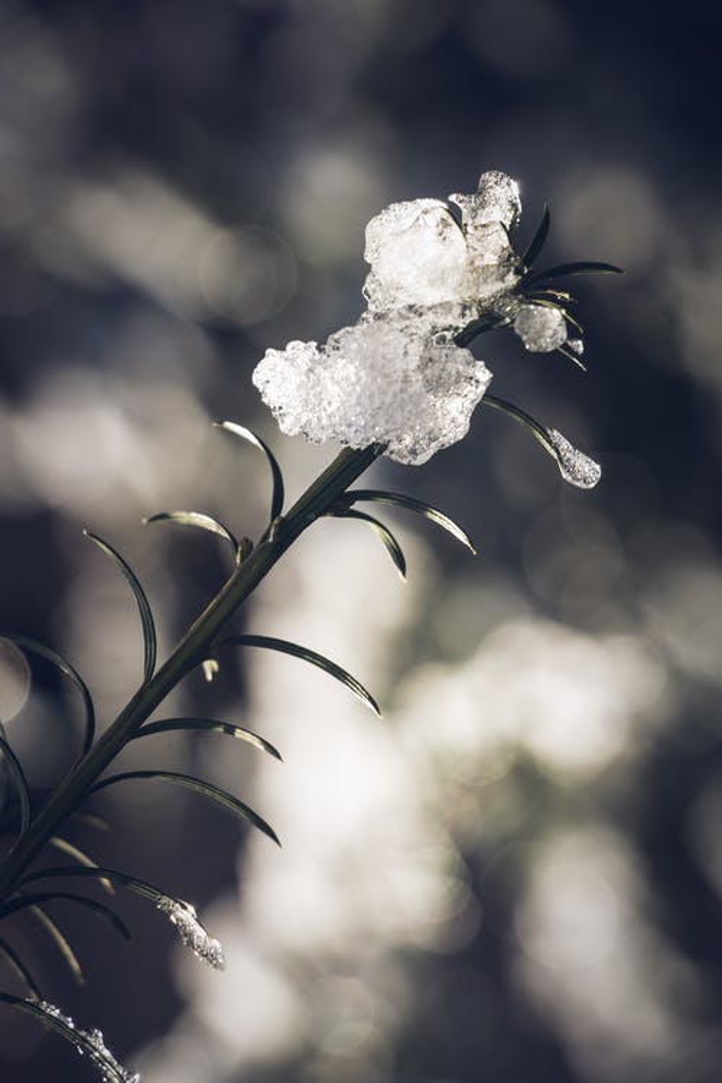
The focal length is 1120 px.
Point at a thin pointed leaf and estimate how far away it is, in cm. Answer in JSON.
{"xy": [197, 789], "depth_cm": 13.0}
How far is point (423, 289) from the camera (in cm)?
12.2
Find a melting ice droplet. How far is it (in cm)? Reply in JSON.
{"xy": [192, 932], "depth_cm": 12.4}
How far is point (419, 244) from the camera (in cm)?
12.2
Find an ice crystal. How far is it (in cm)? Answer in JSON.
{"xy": [415, 329], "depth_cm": 12.5}
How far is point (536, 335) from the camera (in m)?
0.130
